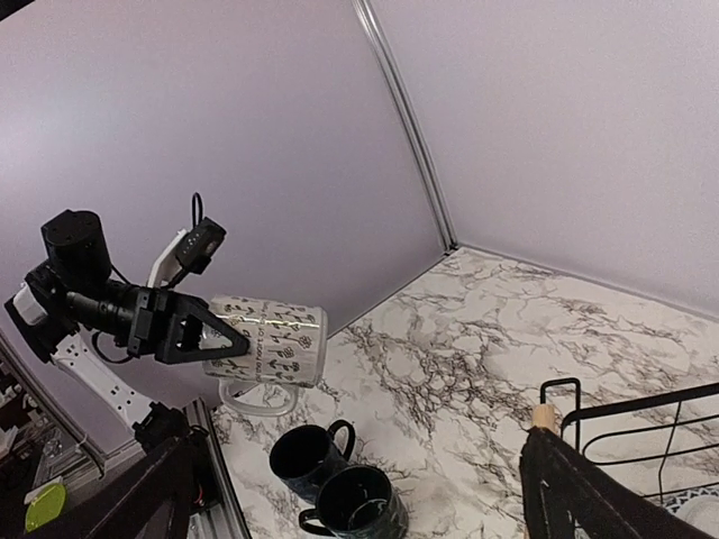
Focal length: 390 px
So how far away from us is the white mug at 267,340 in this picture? 36.0 centimeters
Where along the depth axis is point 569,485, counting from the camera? 6.7 centimeters
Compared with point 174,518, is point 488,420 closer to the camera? No
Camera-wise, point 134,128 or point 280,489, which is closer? Point 280,489
